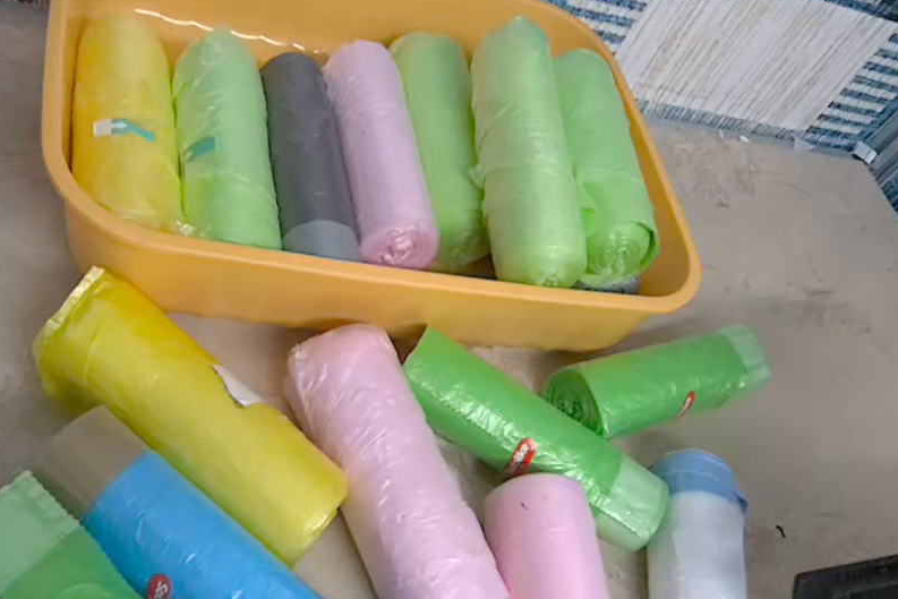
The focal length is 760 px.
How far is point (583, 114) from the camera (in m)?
0.436
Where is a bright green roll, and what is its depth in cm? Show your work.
Location: (228, 189)
Endpoints: (180, 146), (268, 136)
Apparent span = sqrt((268 - 180)**2 + (146 - 136)**2) = 89 px
Real span ~ 4.3 cm
Distance from the camera = focal length * real span / apparent span = 760 * 4.3 / 89 = 36.7 cm
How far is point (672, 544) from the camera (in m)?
0.377
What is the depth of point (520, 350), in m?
0.440
